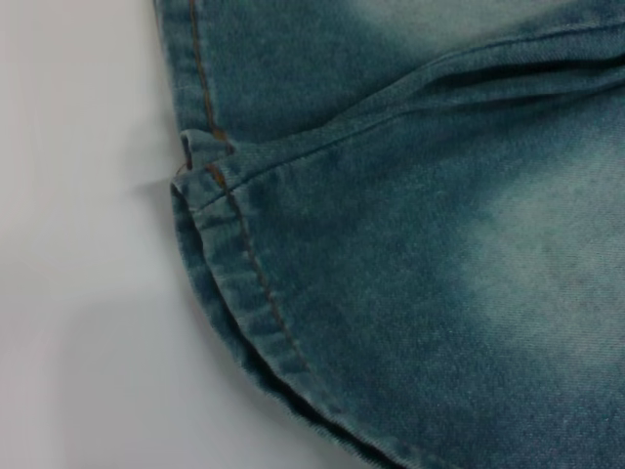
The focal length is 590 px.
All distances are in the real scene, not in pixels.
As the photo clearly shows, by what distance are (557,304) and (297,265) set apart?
10.7 centimetres

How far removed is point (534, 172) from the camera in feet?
0.831

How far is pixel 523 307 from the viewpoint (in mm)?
240

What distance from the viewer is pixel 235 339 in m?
0.224

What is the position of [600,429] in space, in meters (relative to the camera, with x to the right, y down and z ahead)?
(0.112, 0.073, 0.228)

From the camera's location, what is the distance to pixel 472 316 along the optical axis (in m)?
0.235

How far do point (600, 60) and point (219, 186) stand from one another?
0.176m

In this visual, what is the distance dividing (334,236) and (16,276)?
11.9cm

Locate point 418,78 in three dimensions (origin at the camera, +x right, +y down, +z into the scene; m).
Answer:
(0.045, -0.063, 0.238)

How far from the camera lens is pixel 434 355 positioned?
0.751ft

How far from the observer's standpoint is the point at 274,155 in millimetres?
221

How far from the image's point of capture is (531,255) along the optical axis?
0.814 ft

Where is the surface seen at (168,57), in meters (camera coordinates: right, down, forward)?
(-0.058, -0.076, 0.252)

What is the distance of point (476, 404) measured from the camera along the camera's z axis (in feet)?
0.741

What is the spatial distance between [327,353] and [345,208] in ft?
0.187

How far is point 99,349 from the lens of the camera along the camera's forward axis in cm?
21.7

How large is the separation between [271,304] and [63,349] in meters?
0.076

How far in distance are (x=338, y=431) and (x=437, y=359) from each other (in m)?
0.046
